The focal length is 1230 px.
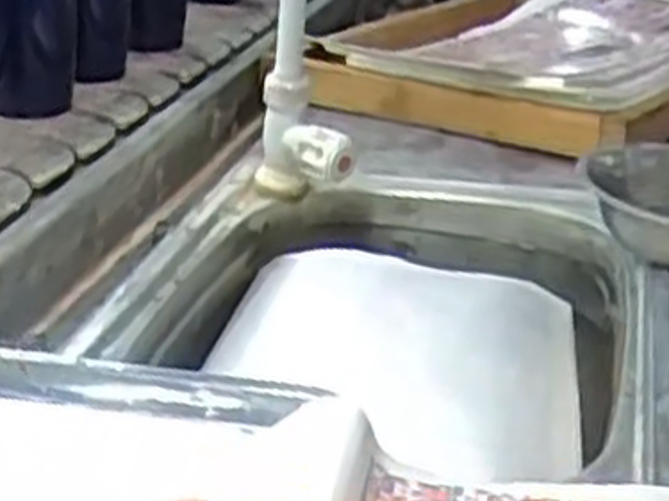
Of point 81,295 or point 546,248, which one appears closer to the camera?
point 81,295

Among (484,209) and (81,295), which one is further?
(484,209)

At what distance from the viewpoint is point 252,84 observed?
119.5 cm

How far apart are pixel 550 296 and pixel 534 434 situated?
17.3 centimetres

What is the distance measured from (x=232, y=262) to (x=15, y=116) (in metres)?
0.29

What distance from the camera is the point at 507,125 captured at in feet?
3.69

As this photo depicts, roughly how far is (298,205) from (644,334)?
34.8cm

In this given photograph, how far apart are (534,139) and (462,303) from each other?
268mm

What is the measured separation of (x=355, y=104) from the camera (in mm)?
1279

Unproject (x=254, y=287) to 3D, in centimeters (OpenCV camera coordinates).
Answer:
(-6.2, 2.9, 95.5)

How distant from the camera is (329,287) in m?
0.92

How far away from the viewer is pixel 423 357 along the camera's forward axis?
0.84 meters

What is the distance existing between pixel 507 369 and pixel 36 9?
55.1 cm

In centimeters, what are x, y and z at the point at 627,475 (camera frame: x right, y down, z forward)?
(14.4, 11.1, 61.6)

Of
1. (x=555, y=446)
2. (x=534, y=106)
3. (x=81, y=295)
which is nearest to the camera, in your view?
(x=555, y=446)

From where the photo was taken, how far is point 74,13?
1.14m

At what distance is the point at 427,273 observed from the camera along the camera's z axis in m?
0.94

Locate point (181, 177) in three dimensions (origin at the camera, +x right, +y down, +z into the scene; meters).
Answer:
(-0.146, -0.070, 1.169)

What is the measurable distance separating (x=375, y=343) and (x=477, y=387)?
0.08 metres

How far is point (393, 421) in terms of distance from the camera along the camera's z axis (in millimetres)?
807

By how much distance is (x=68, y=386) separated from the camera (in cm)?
65.6

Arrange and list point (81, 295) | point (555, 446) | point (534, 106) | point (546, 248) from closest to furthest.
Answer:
1. point (555, 446)
2. point (81, 295)
3. point (546, 248)
4. point (534, 106)

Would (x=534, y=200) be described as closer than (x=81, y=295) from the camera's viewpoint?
No
